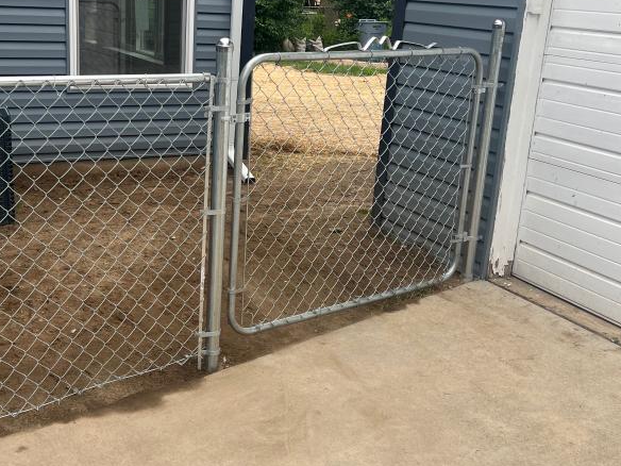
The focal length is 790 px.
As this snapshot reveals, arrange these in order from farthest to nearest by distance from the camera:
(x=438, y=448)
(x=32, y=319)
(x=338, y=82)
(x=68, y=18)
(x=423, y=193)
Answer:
(x=338, y=82), (x=68, y=18), (x=423, y=193), (x=32, y=319), (x=438, y=448)

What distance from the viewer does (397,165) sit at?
4.89m

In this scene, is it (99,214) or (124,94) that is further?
(124,94)

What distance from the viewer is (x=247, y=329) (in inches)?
132

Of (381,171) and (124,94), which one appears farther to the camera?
(124,94)

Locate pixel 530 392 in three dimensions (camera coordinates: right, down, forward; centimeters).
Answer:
(84, 61, 320)

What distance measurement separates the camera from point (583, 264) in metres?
3.97

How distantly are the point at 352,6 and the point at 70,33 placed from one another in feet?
44.2

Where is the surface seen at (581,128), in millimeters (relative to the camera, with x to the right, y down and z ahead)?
(1272, -499, 3871)

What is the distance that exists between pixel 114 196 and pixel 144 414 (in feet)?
9.79

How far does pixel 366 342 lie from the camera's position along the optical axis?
3.51 metres

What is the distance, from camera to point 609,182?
3.78 meters

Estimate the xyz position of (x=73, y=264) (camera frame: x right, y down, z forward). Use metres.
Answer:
(-1.29, 0.17, 4.21)

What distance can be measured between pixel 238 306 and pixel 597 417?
1.69 meters

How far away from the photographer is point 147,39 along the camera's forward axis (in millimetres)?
6319

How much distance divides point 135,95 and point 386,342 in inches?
138

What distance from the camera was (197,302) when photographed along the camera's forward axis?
3.89m

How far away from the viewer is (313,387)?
10.1 feet

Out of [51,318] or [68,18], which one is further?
[68,18]

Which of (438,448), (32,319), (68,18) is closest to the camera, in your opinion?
(438,448)

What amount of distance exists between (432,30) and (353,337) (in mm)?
1978

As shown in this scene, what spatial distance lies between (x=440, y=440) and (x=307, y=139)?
5726 mm

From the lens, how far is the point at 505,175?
415cm
